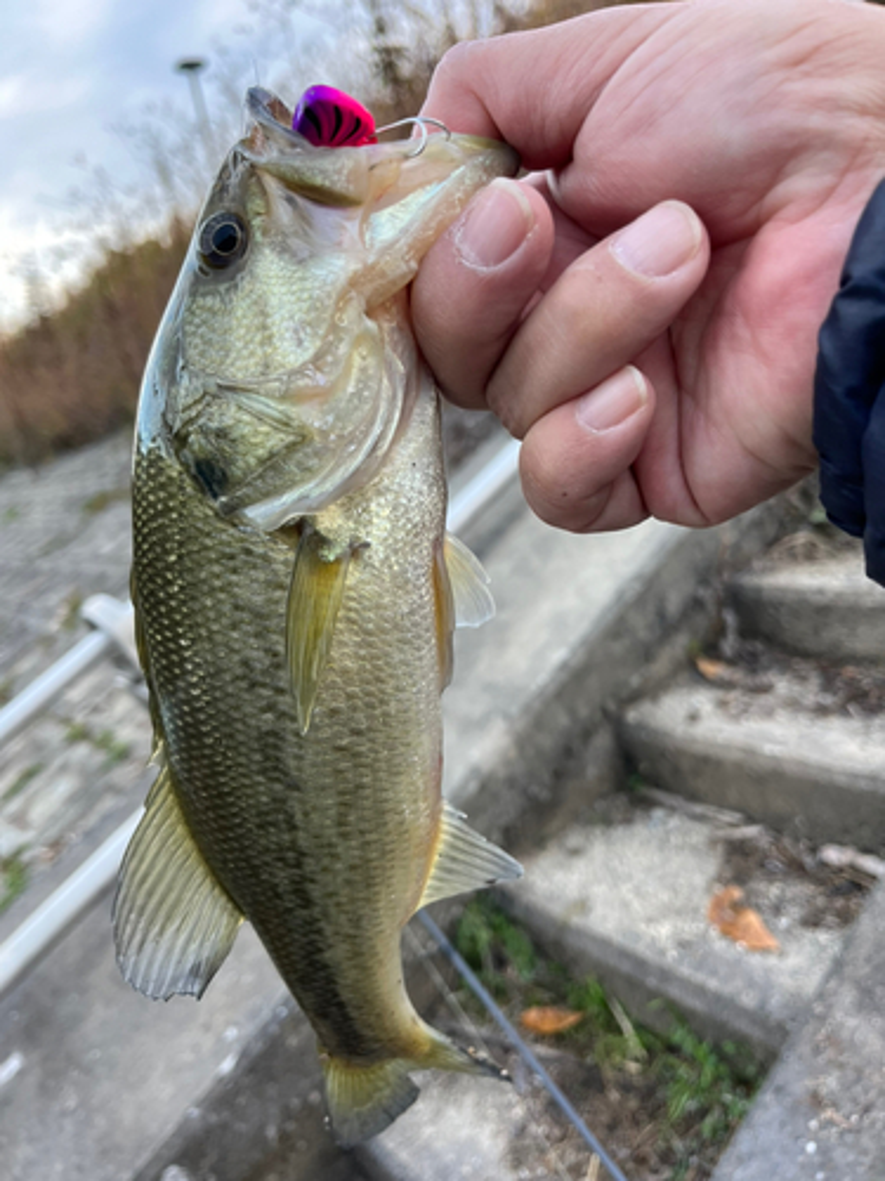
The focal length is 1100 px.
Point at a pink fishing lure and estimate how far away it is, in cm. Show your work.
Location: (333, 119)
Opposite edges: (296, 107), (374, 133)
Span in pixels = sqrt((374 - 296)**2 + (133 - 107)**2) = 82 px
Real span ~ 1.6 cm
Depth = focal length * real span / span in pixels = 1100 * 1.6 / 82 = 21.5 cm
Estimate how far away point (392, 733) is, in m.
0.232
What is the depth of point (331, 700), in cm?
22.6
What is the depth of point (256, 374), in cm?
21.5
